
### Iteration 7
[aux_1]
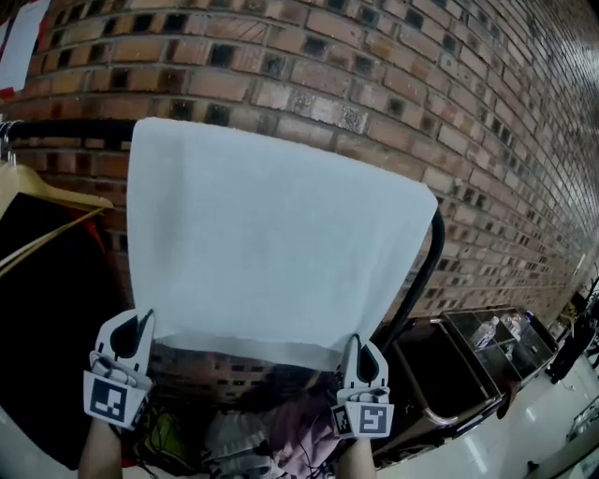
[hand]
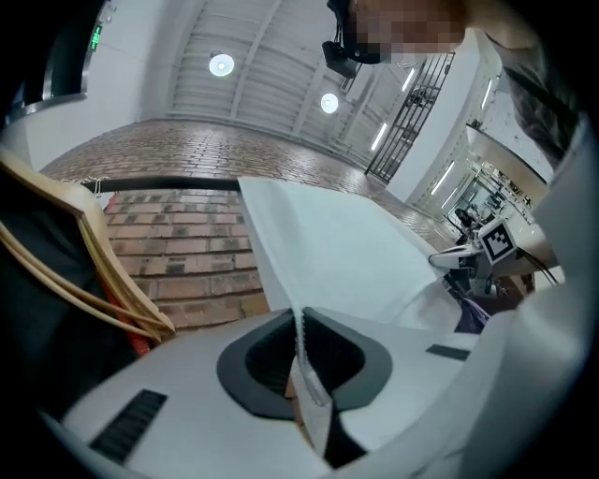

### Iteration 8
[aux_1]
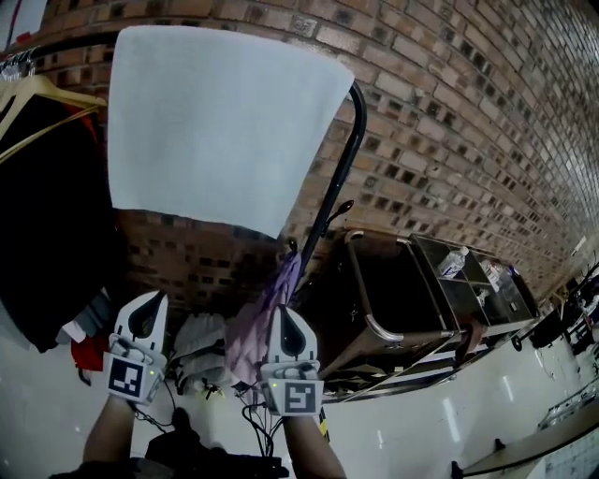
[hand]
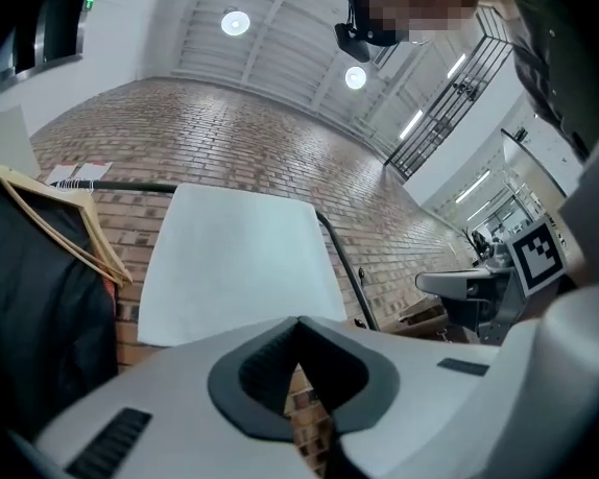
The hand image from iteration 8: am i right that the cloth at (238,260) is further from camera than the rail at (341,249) no
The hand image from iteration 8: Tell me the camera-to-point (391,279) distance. Point (391,279) appears at a camera distance of 88cm.
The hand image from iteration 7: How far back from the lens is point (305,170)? Point (305,170) is at a depth of 129cm.
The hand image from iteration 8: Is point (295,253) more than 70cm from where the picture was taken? no
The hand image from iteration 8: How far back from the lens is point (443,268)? The distance from the camera to point (443,268) is 153cm.
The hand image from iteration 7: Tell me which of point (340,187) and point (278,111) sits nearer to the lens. The nearer to the camera, of point (340,187) and point (278,111), is point (340,187).
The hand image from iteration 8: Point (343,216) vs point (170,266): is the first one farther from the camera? yes
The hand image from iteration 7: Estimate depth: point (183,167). The z-distance from the camera to point (183,167) is 60cm.
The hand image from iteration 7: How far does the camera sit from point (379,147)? From the lens, point (379,147) is about 330cm away.
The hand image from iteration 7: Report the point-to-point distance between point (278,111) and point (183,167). Straight-line distance, point (278,111) to point (183,167): 410cm.
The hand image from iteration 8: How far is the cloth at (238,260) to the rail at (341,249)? From the cloth at (238,260) to the rail at (341,249) it is 30cm.
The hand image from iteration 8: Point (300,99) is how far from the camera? Point (300,99) appears at a camera distance of 329cm.
